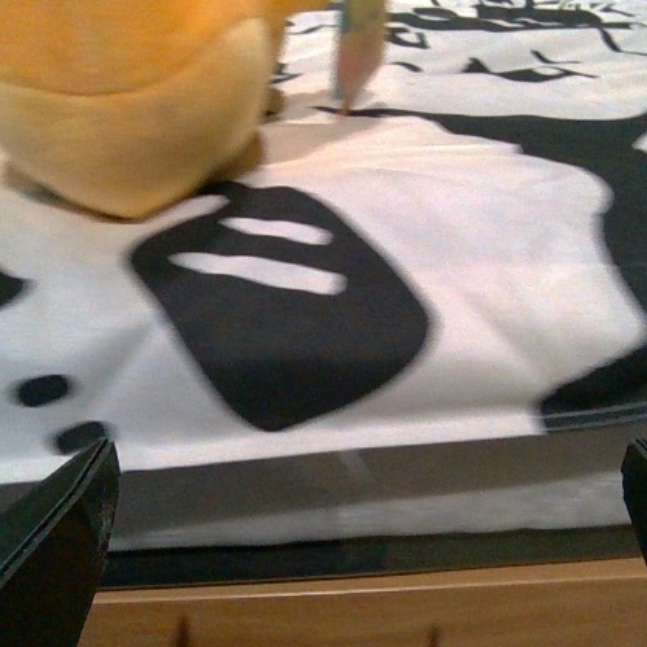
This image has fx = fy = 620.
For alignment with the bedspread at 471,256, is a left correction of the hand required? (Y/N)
N
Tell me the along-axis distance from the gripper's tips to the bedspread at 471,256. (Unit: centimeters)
9.6 centimeters
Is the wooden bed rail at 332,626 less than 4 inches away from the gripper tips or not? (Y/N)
N
